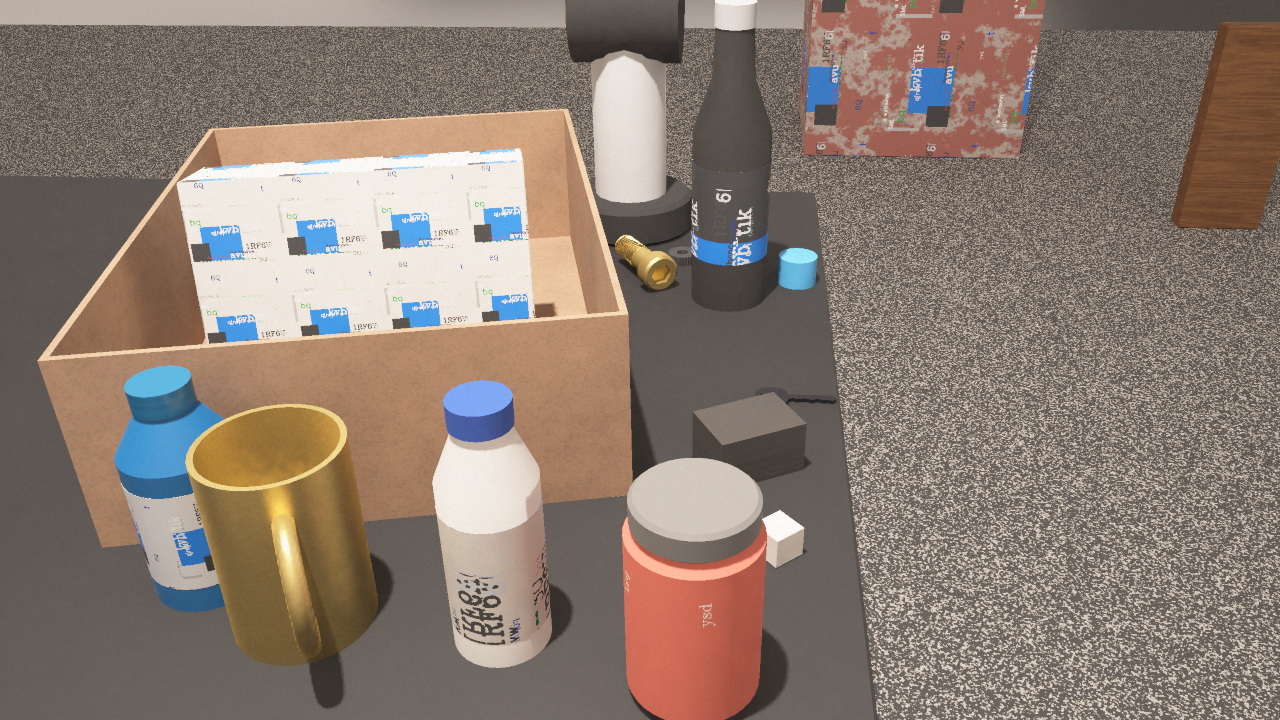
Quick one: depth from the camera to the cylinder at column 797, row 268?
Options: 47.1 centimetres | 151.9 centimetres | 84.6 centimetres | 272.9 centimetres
84.6 centimetres
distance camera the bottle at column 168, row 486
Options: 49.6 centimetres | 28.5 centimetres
49.6 centimetres
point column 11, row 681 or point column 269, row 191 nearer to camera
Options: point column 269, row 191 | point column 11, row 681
point column 11, row 681
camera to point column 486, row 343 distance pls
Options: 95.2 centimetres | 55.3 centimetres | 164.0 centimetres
55.3 centimetres
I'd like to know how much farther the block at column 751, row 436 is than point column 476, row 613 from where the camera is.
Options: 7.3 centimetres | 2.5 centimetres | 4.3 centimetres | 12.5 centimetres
12.5 centimetres
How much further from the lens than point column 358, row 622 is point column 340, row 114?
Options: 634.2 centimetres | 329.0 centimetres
329.0 centimetres
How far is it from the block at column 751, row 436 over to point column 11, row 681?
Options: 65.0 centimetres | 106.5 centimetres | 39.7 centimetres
39.7 centimetres
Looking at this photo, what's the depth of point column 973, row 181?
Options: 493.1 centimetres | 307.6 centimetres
307.6 centimetres
